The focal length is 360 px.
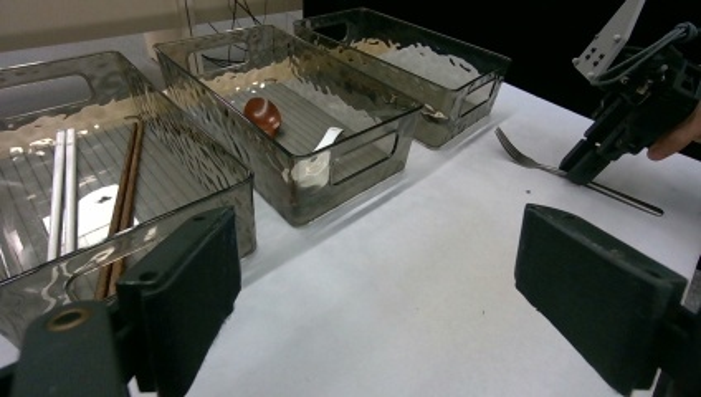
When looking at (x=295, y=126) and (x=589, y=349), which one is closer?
(x=589, y=349)

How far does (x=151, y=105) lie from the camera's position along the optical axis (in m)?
0.350

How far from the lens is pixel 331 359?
231mm

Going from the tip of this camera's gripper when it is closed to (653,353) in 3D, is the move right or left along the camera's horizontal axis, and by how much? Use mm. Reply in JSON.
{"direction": "right", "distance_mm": 43}

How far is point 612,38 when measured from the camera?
32.4 centimetres

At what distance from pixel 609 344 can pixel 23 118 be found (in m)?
0.476

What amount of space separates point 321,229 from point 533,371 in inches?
7.40

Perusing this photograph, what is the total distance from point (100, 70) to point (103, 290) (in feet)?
0.813

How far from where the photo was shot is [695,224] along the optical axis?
0.372 meters

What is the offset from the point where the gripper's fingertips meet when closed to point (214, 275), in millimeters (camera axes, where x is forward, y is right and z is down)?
(-32, -41, 10)

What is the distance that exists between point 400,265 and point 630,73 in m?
0.271

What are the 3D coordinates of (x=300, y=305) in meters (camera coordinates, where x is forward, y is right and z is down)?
(0.257, -0.036, 0.076)

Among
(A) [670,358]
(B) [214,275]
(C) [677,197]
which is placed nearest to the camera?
(A) [670,358]

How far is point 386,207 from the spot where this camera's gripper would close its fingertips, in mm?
231

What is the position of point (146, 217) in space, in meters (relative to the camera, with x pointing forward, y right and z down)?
(0.301, -0.172, 0.016)

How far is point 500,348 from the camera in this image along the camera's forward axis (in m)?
0.249

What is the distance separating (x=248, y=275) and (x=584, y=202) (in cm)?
34.8

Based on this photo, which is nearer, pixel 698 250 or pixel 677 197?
pixel 698 250

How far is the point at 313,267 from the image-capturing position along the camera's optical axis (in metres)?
0.283

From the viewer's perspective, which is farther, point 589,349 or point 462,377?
point 462,377

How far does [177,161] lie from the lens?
0.357 meters

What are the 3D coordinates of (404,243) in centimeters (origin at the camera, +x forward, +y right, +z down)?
(31.1, 4.7, 3.9)

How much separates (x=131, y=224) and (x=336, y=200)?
171 mm

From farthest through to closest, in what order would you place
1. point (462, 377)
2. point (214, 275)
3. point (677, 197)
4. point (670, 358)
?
point (677, 197) → point (462, 377) → point (214, 275) → point (670, 358)

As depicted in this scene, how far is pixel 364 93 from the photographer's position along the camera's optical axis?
1.288 ft

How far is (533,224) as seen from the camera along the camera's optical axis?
8.7cm

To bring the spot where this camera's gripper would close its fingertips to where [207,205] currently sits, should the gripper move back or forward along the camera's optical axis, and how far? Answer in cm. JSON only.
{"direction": "forward", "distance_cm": 11.0}
